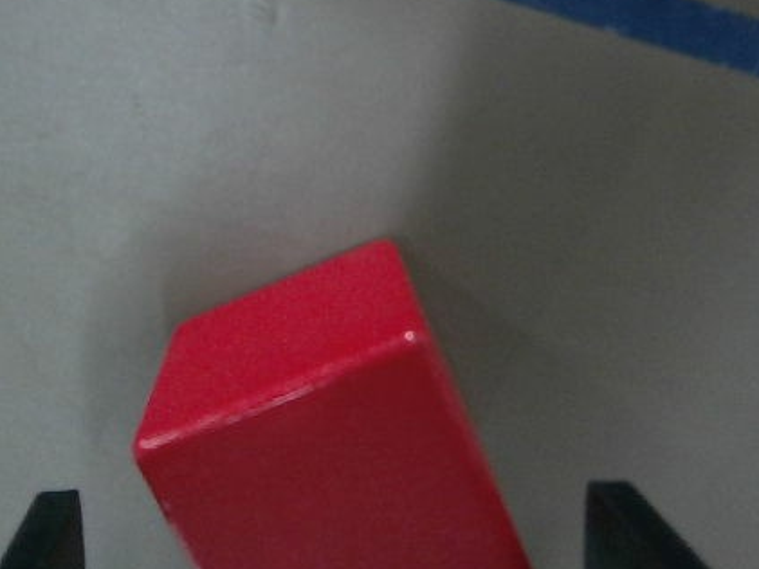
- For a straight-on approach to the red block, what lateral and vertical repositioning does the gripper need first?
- 0.5 cm left and 2.3 cm up
